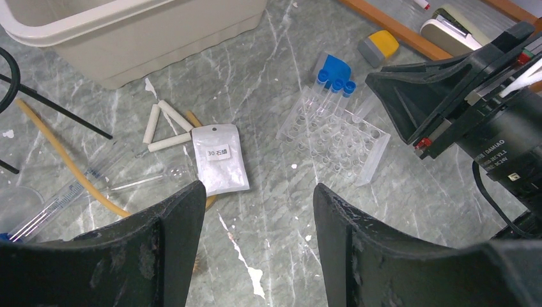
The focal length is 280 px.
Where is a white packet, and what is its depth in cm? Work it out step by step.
Pixel: (215, 137)
Opposite edges: (197, 163), (241, 154)
Size in the image = √((241 − 197)² + (163 − 154)²) = 45 px
Actual size ≈ 5.6 cm
Distance from the camera = focal length × actual size / size in the image = 280 × 5.6 / 45 = 34.8 cm
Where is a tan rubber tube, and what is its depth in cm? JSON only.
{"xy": [21, 105], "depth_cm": 34.9}
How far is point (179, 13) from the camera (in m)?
0.297
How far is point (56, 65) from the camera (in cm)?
37.2
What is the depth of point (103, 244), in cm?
6.4
